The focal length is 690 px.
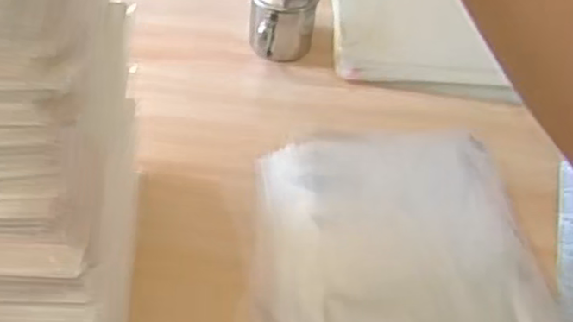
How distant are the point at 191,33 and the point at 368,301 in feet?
1.730

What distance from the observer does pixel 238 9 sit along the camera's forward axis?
103.3 cm

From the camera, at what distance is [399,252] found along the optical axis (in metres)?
0.747

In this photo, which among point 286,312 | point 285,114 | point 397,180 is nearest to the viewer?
point 286,312

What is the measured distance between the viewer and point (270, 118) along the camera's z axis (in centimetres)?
87.2

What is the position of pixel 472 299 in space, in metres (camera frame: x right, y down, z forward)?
(0.181, 0.137, 0.717)

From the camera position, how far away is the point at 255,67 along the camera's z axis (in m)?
0.962

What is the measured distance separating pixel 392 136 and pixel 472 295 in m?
0.206

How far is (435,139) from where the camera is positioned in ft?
2.657

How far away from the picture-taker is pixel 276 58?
0.929 metres

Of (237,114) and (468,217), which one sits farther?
(237,114)

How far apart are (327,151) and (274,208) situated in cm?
10.4

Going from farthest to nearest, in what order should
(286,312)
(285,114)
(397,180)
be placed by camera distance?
(285,114) > (397,180) > (286,312)

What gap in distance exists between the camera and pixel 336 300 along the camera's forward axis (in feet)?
2.362

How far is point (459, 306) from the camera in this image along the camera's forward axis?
71.4 cm

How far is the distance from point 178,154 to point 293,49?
231 millimetres

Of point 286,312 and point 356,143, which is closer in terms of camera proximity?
point 286,312

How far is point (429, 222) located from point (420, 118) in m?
0.137

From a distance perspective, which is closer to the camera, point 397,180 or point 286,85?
point 397,180

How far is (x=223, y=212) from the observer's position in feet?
2.522

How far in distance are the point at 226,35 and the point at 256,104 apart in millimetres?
190

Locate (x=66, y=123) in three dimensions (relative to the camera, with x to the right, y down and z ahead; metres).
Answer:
(-0.114, -0.020, 0.344)

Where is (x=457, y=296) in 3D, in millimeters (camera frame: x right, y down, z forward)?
(168, 135, 720)
